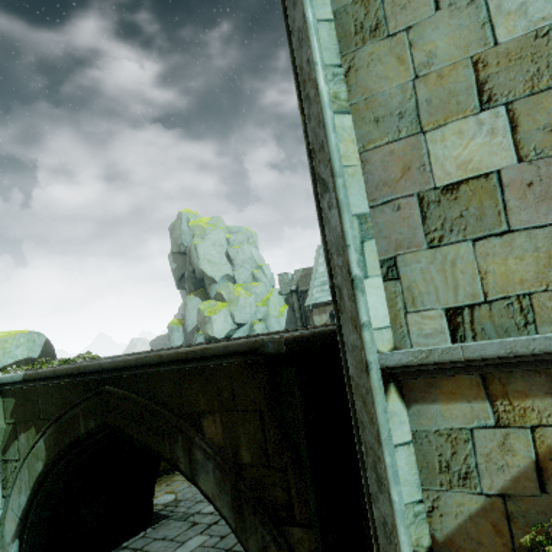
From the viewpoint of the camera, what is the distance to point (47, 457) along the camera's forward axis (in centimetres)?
1020

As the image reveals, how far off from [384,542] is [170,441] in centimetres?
524

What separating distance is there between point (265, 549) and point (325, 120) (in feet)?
21.0

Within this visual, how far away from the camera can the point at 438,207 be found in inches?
141

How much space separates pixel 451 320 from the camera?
3522 millimetres

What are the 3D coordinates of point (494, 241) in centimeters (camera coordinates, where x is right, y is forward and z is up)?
(161, 335, 26)

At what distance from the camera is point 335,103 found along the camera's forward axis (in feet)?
12.9

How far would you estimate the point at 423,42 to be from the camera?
362 centimetres

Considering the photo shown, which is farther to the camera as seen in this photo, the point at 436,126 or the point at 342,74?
the point at 342,74

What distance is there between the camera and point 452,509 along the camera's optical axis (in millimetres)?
3524

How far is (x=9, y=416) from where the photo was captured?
11.3 metres

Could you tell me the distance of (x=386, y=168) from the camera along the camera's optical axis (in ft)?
12.4

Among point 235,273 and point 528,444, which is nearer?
point 528,444

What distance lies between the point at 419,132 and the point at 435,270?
111 cm

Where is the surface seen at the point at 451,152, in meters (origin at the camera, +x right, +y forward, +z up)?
(1.36, 3.51, 0.96)

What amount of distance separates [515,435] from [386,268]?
1512 mm

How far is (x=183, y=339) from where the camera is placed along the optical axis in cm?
5115

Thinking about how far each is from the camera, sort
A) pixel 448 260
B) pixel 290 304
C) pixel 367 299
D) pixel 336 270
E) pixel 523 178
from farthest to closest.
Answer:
pixel 290 304, pixel 336 270, pixel 367 299, pixel 448 260, pixel 523 178

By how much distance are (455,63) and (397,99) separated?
0.50 m

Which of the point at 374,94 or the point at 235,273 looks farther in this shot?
the point at 235,273

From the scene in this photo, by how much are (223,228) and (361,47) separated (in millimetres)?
49456

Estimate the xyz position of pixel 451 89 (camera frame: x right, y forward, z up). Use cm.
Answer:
(137, 351, 146)

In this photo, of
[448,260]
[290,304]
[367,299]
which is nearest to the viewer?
[448,260]
